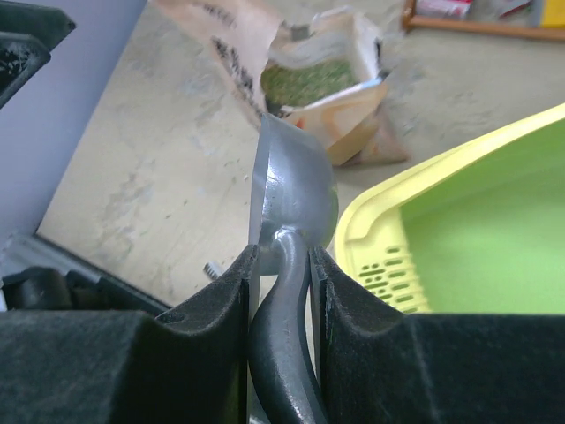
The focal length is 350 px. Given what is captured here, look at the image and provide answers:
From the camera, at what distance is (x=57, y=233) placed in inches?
25.92

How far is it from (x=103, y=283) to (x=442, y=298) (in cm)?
52.0

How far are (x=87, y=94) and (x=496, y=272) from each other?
0.812m

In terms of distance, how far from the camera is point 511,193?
396 millimetres

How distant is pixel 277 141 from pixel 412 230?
12.44 inches

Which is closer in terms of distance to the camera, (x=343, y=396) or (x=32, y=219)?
(x=343, y=396)

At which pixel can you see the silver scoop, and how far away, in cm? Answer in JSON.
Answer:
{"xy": [291, 190], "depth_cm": 15.1}

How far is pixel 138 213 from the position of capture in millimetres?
598

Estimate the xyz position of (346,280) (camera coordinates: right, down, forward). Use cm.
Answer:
(1.7, 1.9, 10.3)

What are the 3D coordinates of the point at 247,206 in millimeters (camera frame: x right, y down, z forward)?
(-61, -16, 523)

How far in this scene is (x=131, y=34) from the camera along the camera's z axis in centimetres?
75.1

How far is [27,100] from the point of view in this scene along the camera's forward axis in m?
0.640

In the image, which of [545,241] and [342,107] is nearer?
[342,107]

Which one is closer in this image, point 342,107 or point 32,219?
point 342,107

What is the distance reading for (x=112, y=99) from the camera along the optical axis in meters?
0.701

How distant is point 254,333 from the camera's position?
0.320 feet

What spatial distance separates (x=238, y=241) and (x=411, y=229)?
243 mm

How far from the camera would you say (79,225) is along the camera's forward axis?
643mm
